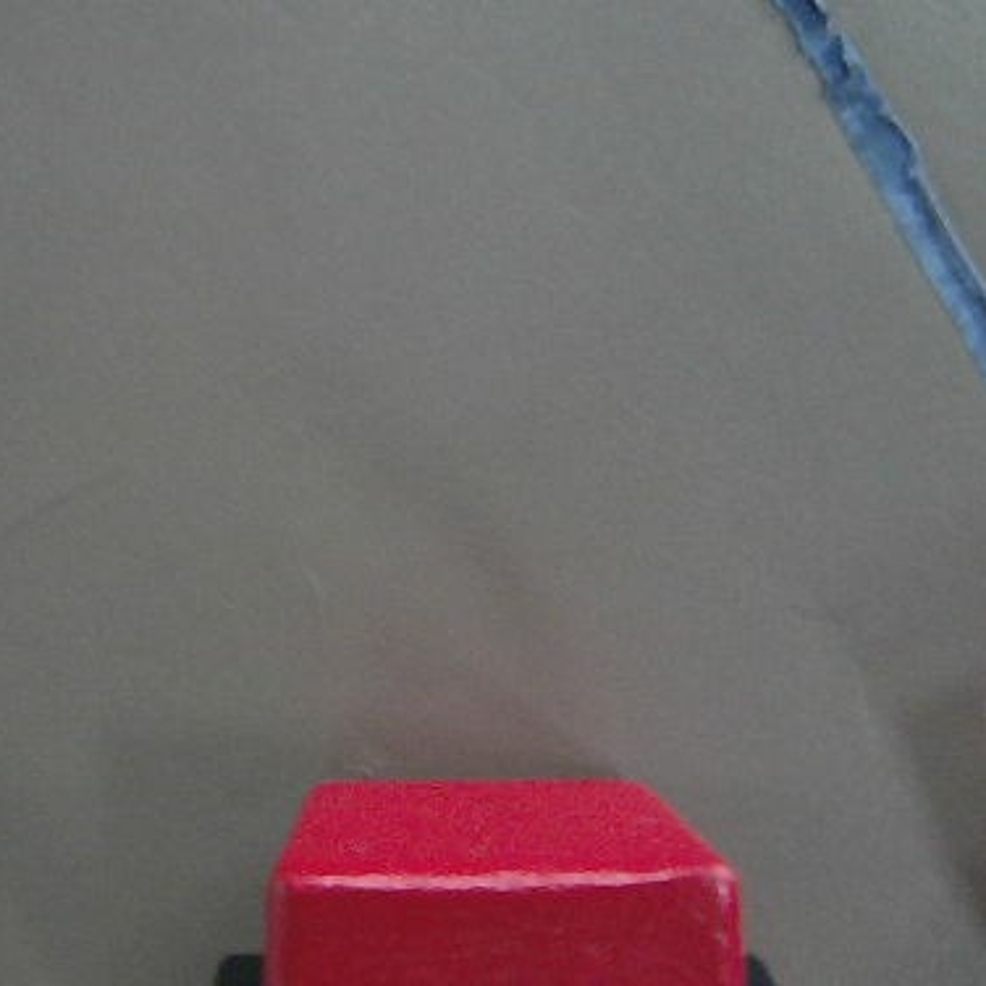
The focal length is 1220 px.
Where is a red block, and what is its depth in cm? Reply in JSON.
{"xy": [410, 882], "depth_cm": 12.6}
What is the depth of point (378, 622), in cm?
18.5
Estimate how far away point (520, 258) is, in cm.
19.3
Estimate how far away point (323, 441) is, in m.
0.189
